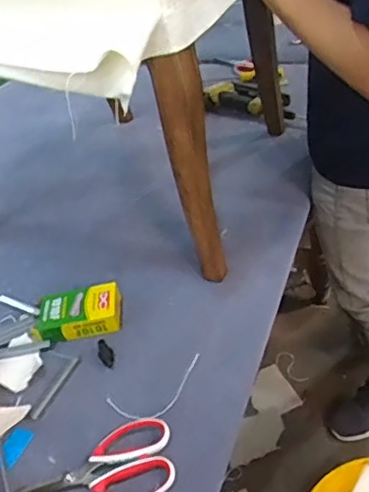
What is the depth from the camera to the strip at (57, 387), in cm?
76.4
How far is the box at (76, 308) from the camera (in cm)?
85.0
